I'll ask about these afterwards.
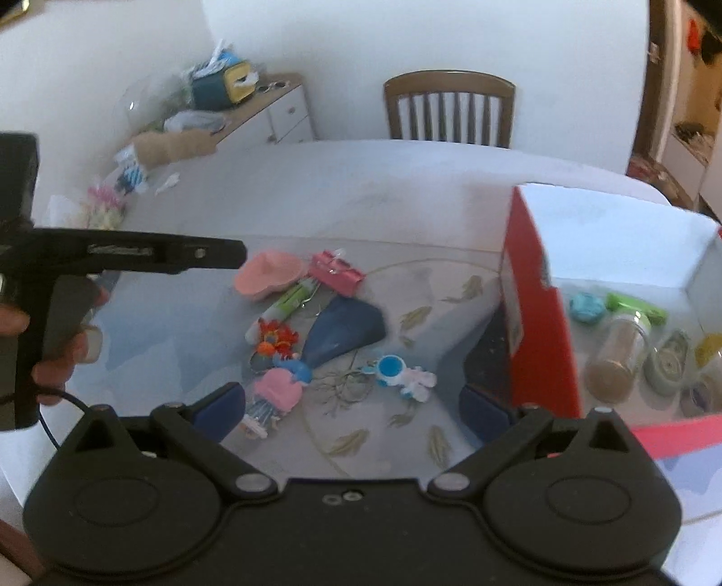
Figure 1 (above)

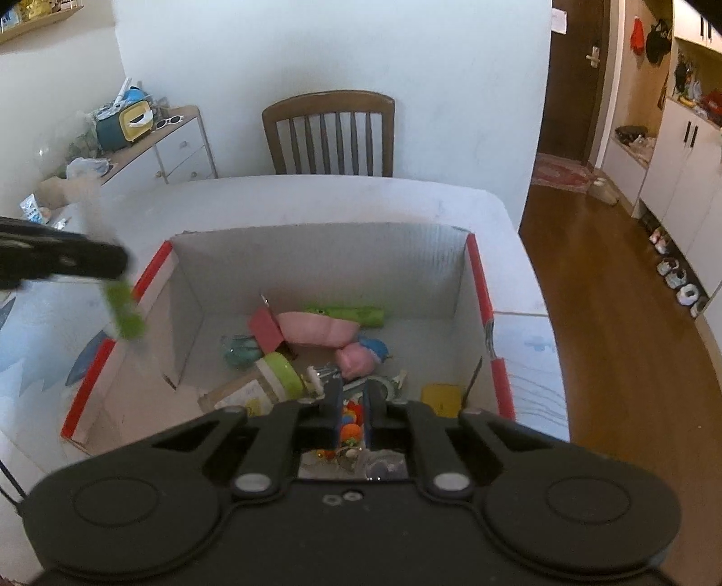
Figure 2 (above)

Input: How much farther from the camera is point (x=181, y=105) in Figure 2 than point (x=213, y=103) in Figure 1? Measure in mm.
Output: 195 mm
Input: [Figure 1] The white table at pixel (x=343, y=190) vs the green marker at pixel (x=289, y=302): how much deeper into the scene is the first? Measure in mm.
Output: 150 mm
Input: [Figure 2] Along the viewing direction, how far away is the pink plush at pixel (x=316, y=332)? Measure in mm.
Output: 275 mm
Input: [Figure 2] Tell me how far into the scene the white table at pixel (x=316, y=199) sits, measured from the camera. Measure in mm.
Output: 506 mm
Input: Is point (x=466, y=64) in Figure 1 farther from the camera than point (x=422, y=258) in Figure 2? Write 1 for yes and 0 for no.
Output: 1
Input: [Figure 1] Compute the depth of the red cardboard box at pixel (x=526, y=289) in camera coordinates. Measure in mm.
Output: 226 mm
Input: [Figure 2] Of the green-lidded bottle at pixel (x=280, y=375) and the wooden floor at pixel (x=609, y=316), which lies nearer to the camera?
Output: The green-lidded bottle
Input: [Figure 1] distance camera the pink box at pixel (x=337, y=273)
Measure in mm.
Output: 324 mm
